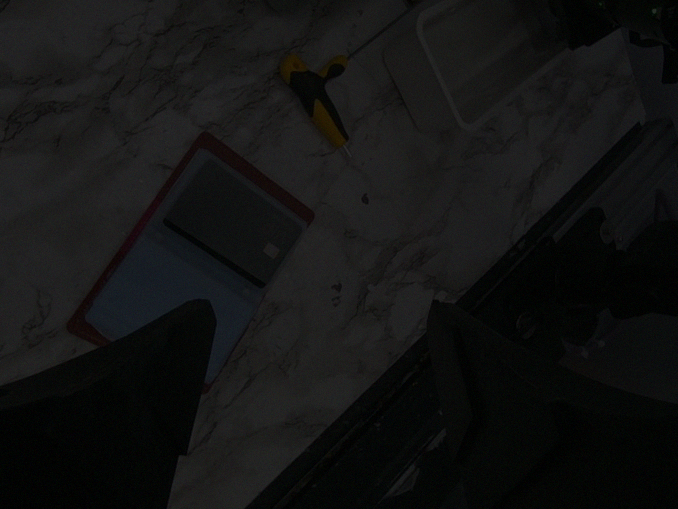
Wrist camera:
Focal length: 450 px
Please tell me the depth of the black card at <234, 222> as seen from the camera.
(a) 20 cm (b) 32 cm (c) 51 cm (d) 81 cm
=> b
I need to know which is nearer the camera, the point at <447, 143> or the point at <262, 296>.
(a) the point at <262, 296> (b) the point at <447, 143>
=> a
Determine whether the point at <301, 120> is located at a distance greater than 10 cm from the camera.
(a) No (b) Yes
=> b
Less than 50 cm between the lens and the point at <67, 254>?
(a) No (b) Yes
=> b
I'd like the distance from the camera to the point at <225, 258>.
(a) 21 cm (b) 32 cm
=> b
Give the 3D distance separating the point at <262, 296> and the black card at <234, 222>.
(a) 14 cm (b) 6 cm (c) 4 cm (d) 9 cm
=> b
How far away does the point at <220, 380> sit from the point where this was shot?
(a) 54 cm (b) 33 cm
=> b
